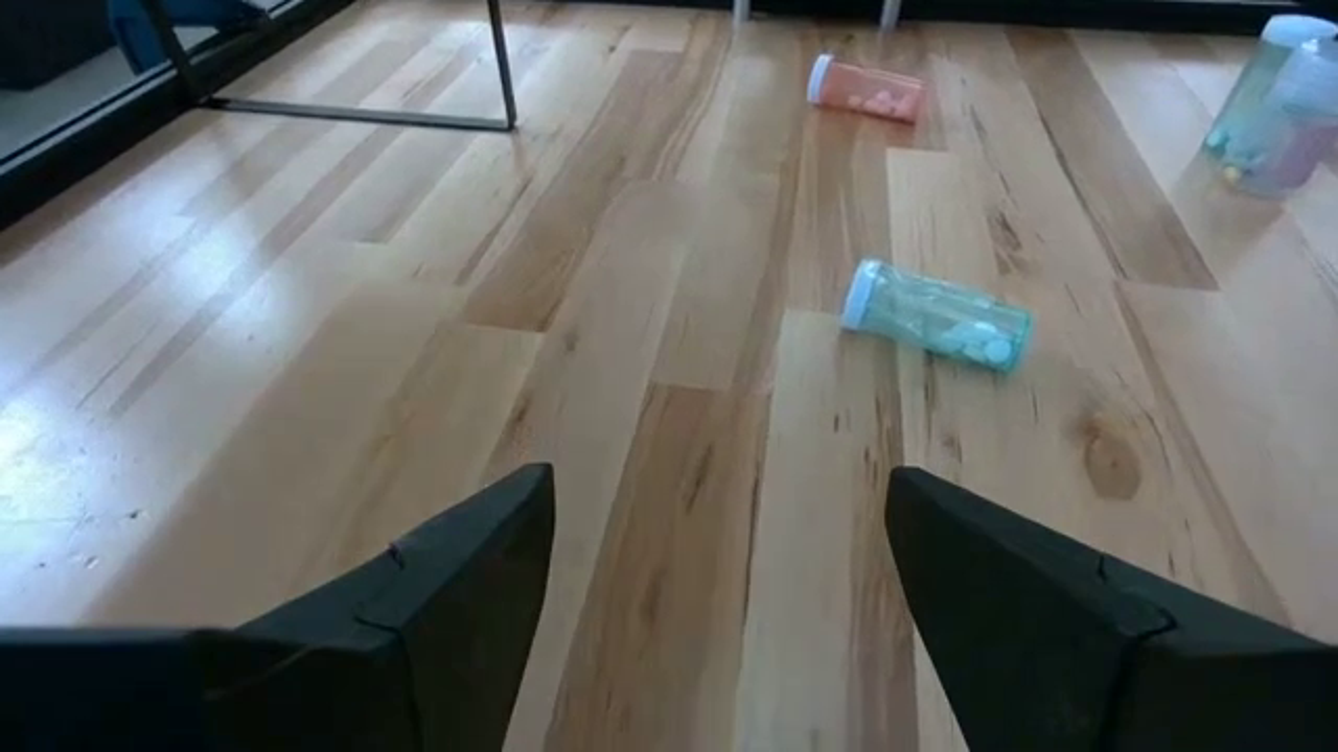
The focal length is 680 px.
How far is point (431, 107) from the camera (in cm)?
39.4
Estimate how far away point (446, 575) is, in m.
0.068
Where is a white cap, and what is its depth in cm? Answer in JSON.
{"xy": [824, 59], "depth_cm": 38.0}
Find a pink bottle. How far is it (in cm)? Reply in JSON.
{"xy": [874, 92], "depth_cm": 37.7}
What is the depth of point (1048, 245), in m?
0.294
